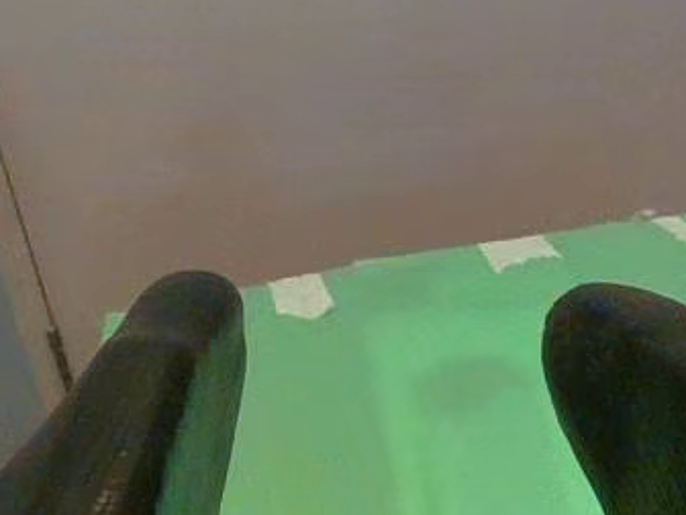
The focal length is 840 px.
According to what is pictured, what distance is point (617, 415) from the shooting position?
85mm

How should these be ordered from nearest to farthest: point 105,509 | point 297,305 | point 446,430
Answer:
point 105,509 < point 446,430 < point 297,305

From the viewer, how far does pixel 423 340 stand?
46.1 centimetres

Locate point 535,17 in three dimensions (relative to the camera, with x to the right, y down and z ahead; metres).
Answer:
(0.207, -0.257, 0.884)

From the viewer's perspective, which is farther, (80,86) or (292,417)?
(80,86)

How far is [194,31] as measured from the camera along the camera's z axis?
81.8 centimetres

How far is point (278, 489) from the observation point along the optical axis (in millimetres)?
373

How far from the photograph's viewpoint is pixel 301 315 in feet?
1.604

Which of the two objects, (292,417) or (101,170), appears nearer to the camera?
(292,417)

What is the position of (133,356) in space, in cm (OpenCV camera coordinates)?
(-1.9, 0.9, 7.5)

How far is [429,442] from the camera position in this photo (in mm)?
392

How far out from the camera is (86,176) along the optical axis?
0.869 m

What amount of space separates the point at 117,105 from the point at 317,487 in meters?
0.575

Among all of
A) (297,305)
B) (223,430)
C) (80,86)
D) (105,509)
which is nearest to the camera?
(105,509)

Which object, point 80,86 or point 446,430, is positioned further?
point 80,86

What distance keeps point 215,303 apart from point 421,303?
0.404 metres

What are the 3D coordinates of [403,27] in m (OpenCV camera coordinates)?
(0.063, -0.238, 0.858)

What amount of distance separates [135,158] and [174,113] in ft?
0.211

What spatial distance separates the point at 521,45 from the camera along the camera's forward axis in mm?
897

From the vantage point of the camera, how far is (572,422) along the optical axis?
3.81 inches

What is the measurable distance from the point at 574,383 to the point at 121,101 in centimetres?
80.2

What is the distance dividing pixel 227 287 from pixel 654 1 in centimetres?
92.6
